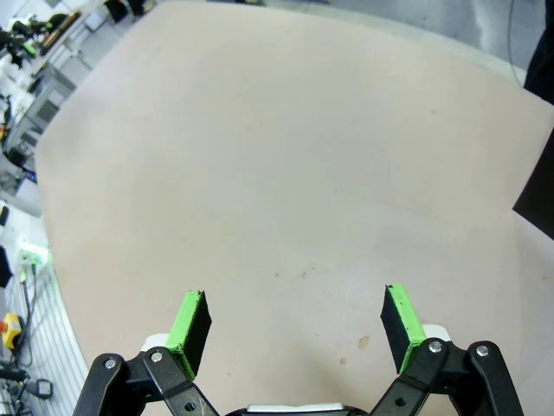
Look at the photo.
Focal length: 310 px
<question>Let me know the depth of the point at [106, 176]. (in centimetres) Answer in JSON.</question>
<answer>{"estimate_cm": 47}</answer>
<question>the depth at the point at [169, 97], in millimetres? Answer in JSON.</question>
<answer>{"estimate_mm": 483}</answer>
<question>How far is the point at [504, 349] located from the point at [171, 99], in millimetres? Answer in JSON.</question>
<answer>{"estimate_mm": 547}</answer>
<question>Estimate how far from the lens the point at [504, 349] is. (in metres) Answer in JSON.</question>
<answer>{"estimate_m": 0.18}</answer>
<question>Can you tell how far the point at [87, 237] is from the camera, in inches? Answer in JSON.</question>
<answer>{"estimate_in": 17}</answer>
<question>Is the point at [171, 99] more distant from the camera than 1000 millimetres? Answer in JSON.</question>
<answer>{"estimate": false}</answer>
